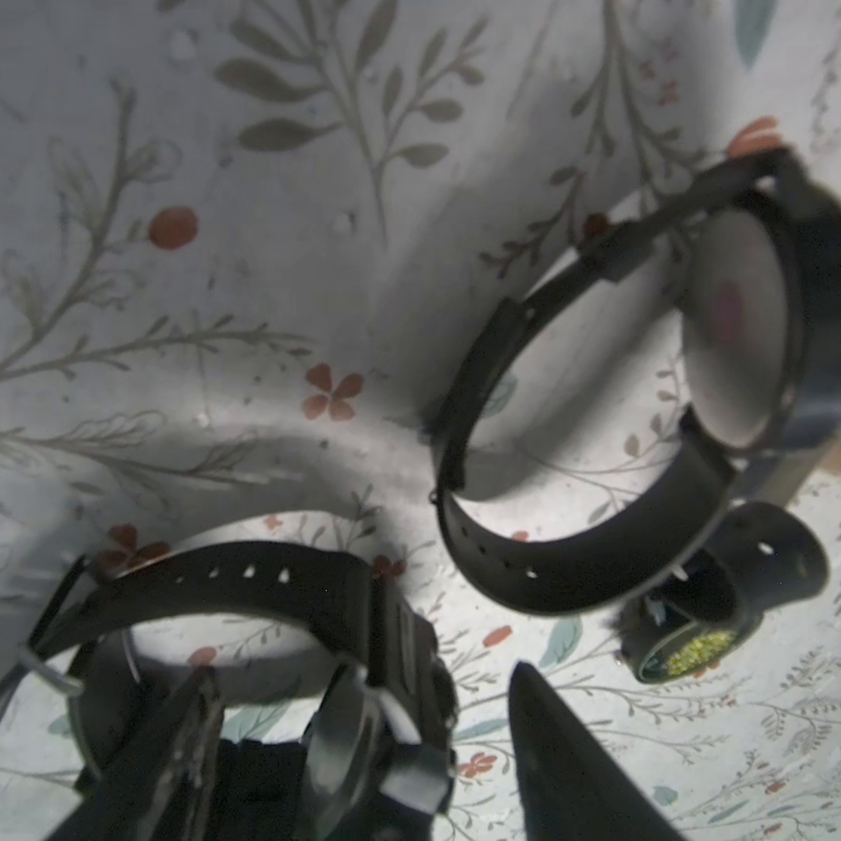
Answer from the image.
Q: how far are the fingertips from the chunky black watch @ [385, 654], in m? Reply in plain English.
The gap between the jaw tips and the chunky black watch @ [385, 654] is about 0.015 m.

